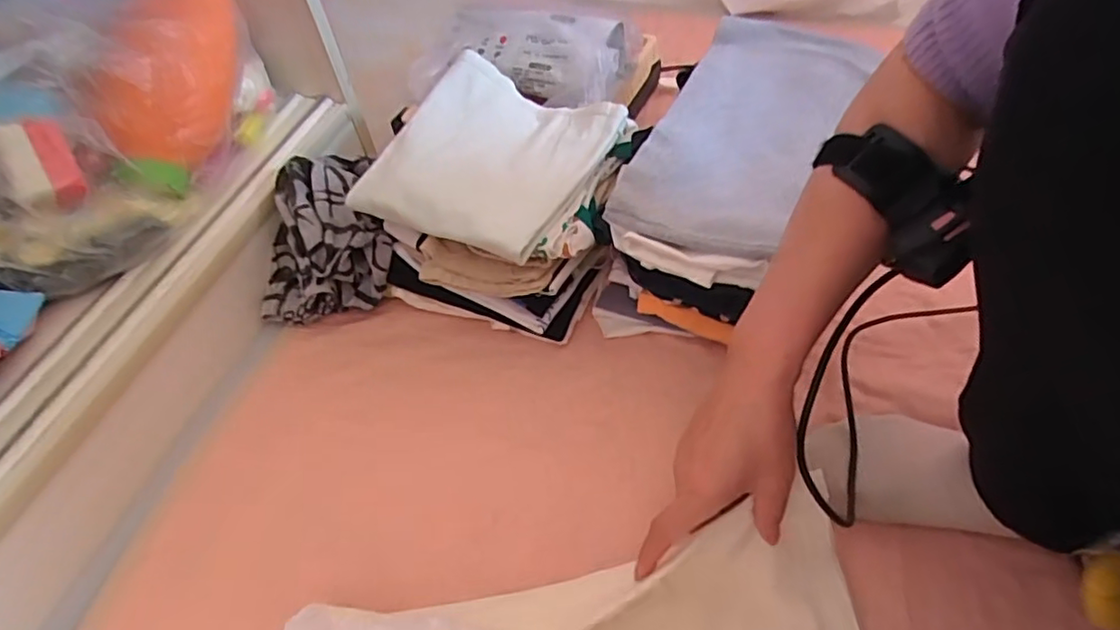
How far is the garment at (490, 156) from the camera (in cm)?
56.0
